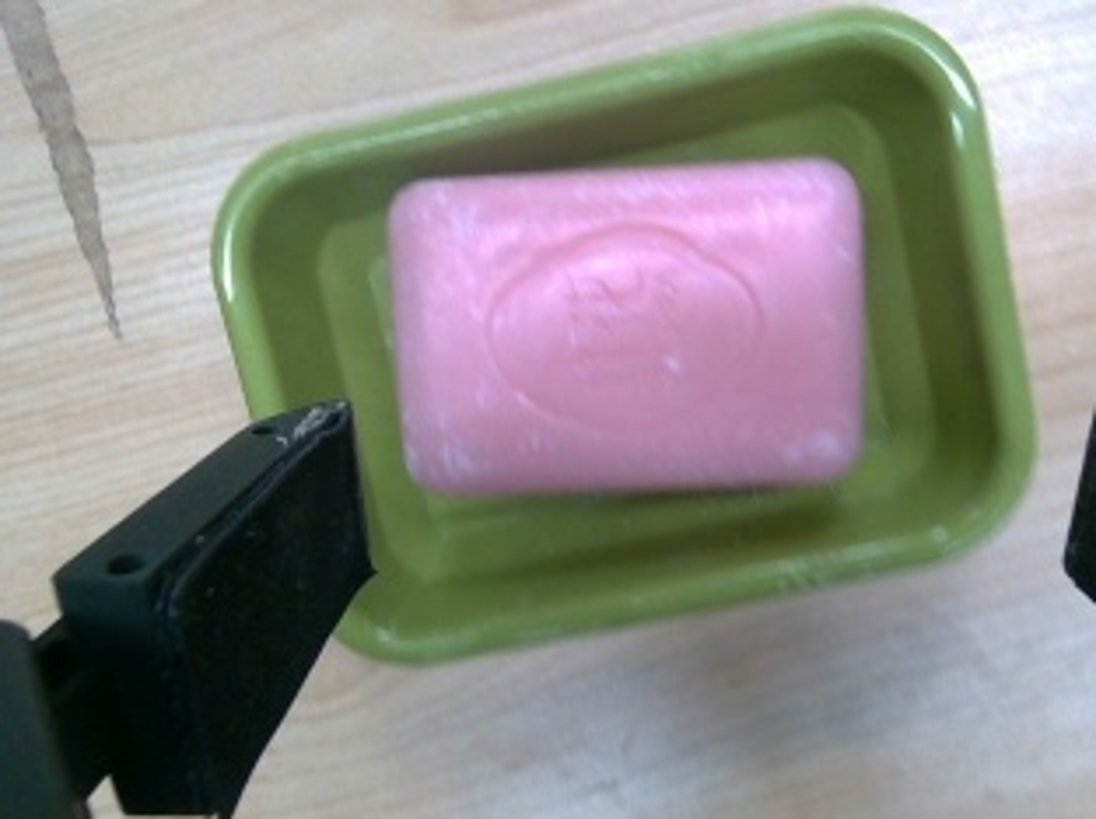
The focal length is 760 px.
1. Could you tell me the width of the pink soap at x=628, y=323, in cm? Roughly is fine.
5 centimeters
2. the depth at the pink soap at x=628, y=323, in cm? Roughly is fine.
12 centimeters
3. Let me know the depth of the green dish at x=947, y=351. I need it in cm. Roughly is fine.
13 centimeters
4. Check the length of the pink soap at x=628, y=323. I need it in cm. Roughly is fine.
7 centimeters
